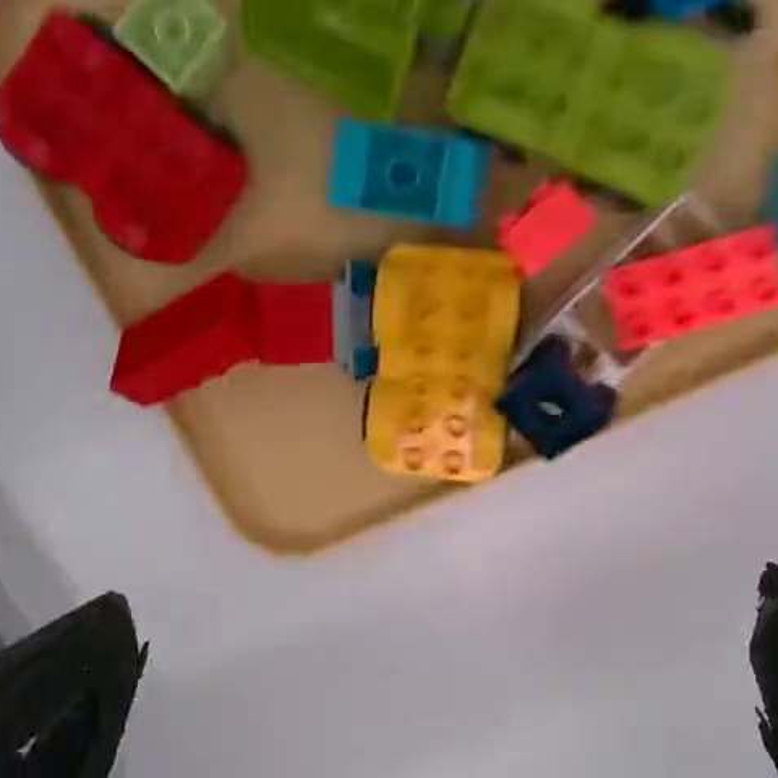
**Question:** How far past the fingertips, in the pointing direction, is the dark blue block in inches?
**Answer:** 5.5

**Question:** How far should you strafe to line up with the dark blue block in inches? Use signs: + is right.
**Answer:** +1.6

